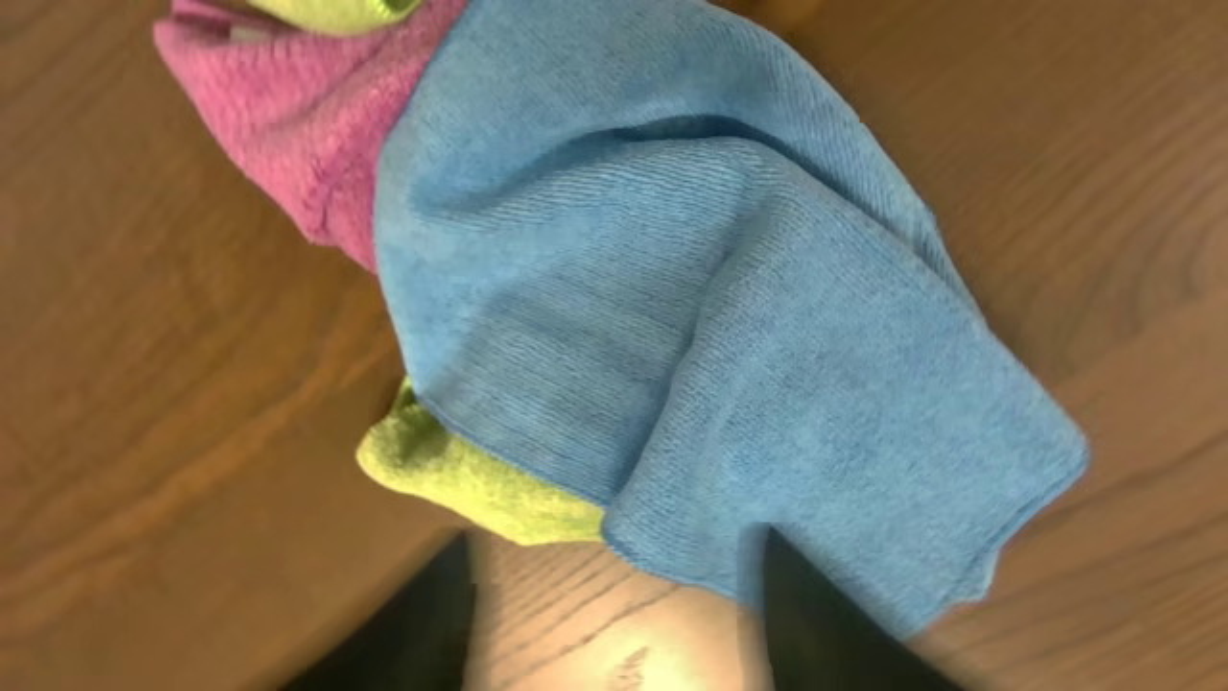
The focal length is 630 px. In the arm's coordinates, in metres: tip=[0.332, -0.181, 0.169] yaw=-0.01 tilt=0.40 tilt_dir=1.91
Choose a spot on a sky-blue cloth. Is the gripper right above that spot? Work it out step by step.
Sky-blue cloth: pixel (693, 333)
Where the gripper would land: (661, 424)
Gap right in the image ≈ 0.011 m
Gap up in the image ≈ 0.032 m
Image right, in the arm's axes = (cos(yaw), sin(yaw)) = (cos(-0.01), sin(-0.01)) = (1.000, -0.010)
Image up, in the arm's axes = (-sin(yaw), cos(yaw)) = (0.010, 1.000)
Move = gap right × image right + gap up × image up = 0.011 × (1.000, -0.010) + 0.032 × (0.010, 1.000) = (0.011, 0.032) m
New position = tip + move = (0.332, -0.181) + (0.011, 0.032) = (0.343, -0.149) m
Distance to move = √(0.011² + 0.032²) = 0.034 m
Lined up (within 0.02 m)? 0.034 ≥ 0.02, so no
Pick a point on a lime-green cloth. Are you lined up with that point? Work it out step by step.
Lime-green cloth: pixel (415, 459)
Where the gripper would land: (661, 424)
Gap right in the image ≈ -0.104 m
Gap up in the image ≈ -0.023 m
Image right, in the arm's axes = (cos(yaw), sin(yaw)) = (cos(-0.01), sin(-0.01)) = (1.000, -0.010)
Image up, in the arm's axes = (-sin(yaw), cos(yaw)) = (0.010, 1.000)
Move = gap right × image right + gap up × image up = -0.104 × (1.000, -0.010) + (-0.023) × (0.010, 1.000) = (-0.104, -0.022) m
New position = tip + move = (0.332, -0.181) + (-0.104, -0.022) = (0.228, -0.203) m
Distance to move = √((-0.104)² + (-0.022)²) = 0.106 m
Lined up (within 0.02 m)? 0.106 ≥ 0.02, so no
